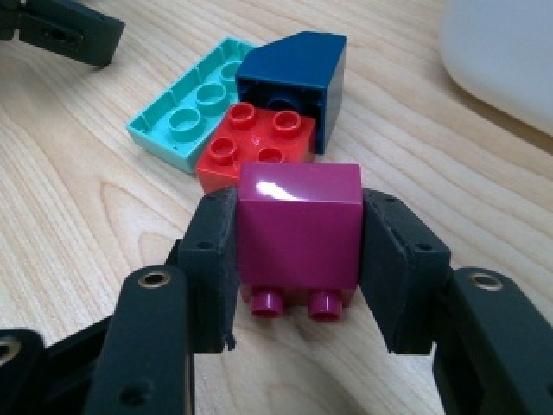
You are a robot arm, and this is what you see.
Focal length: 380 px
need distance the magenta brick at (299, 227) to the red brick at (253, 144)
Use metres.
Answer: 0.046 meters.
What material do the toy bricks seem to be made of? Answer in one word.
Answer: Plastic
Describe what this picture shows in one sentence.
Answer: A black gripper holds a magenta toy brick above a light wood-grain surface, with red, teal and dark blue toy bricks behind it.
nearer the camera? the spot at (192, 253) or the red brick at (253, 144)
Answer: The spot at (192, 253).
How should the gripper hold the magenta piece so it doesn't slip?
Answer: Squeeze firmly on opposite sides
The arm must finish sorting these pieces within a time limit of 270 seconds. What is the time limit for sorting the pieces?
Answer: 270 seconds
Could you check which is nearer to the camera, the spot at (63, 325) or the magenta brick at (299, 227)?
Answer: The magenta brick at (299, 227).
